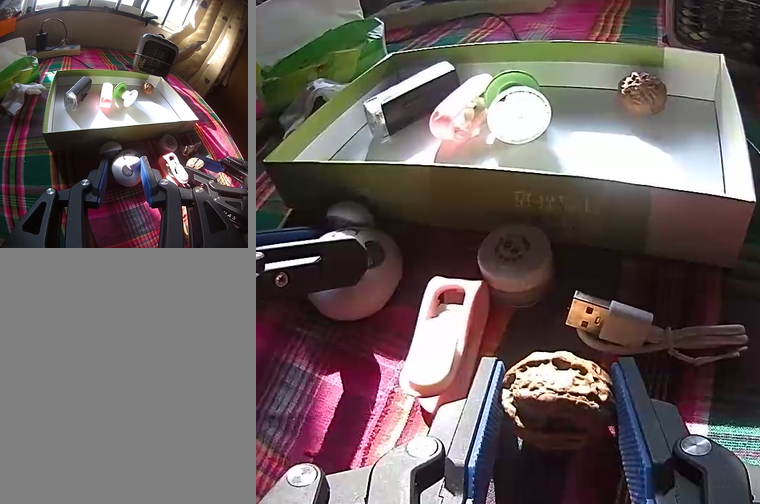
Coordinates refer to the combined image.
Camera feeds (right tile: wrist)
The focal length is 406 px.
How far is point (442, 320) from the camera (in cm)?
12.5
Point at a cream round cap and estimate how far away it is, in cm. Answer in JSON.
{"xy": [516, 261], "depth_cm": 14.2}
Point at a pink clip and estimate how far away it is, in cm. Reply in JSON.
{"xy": [448, 337], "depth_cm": 12.0}
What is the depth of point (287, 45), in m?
0.289
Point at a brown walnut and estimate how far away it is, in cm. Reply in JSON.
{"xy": [556, 399], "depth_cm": 10.0}
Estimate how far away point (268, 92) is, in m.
0.281
